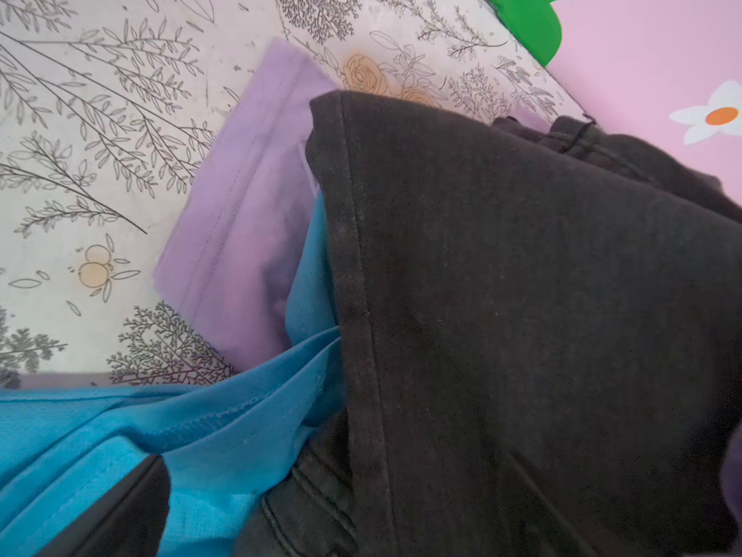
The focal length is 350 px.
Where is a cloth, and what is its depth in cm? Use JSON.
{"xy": [225, 270], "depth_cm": 15.6}
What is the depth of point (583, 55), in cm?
28.8
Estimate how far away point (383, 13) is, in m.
0.218
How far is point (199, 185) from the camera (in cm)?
16.0
